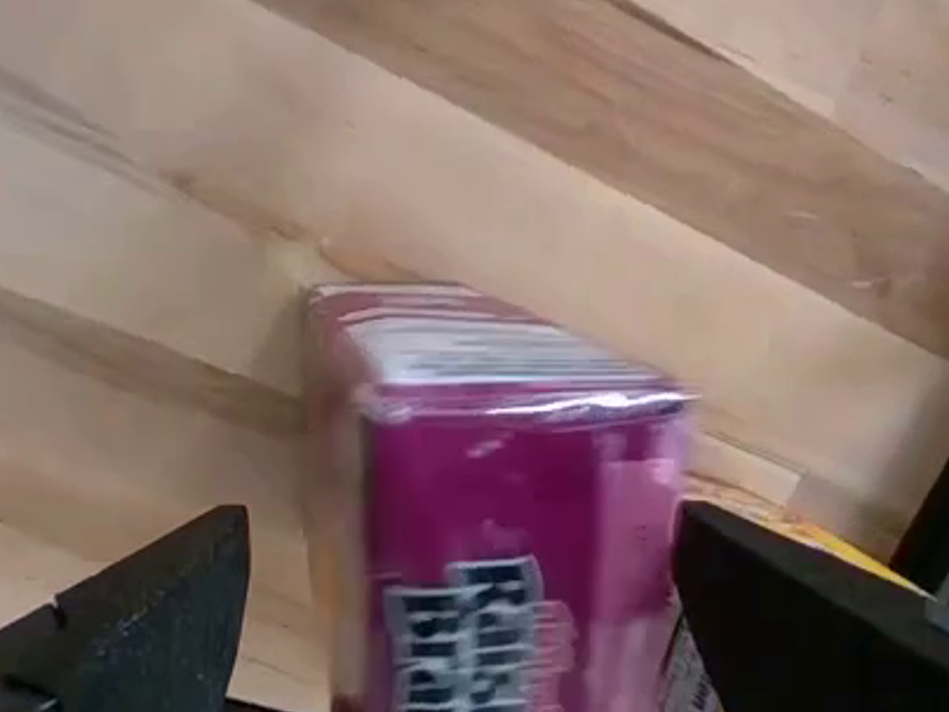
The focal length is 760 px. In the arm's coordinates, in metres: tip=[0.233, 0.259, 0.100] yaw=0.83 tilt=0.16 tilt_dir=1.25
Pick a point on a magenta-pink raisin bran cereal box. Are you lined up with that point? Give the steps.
Magenta-pink raisin bran cereal box: at (494, 447)
Spot straight below the gripper: (470, 531)
Gap right in the picture: about -0.001 m
Gap up in the picture: about 0.017 m
Picture right, in the arm's axes = (cos(yaw), sin(yaw)) = (cos(0.83), sin(0.83)) = (0.675, 0.738)
Picture up, in the arm's axes = (-sin(yaw), cos(yaw)) = (-0.738, 0.675)
Move = gap right * picture right + gap up * picture up = -0.001 * (0.675, 0.738) + 0.017 * (-0.738, 0.675) = (-0.013, 0.011) m
Target = tip + move = (0.233, 0.259) + (-0.013, 0.011) = (0.220, 0.270) m
Length of the move = sqrt((-0.013)^2 + 0.011^2) = 0.017 m
Lined up (within 0.02 m)? 0.017 < 0.02, so yes
